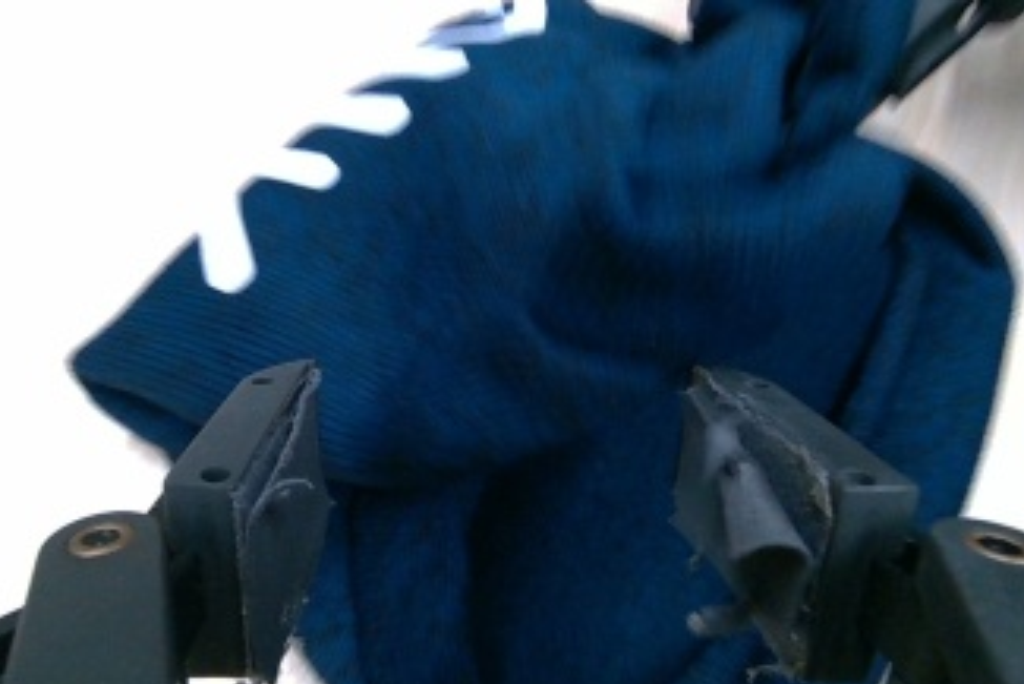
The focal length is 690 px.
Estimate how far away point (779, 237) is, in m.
0.159
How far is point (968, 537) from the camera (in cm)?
6.5
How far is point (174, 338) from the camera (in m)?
0.165
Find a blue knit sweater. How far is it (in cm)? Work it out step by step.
Location: (593, 316)
Opposite edges: (80, 378), (994, 378)
Span in pixels = 994 - 80 = 914 px
Actual span: about 23.8 cm
Depth = focal length * actual span / span in pixels = 690 * 23.8 / 914 = 18.0 cm
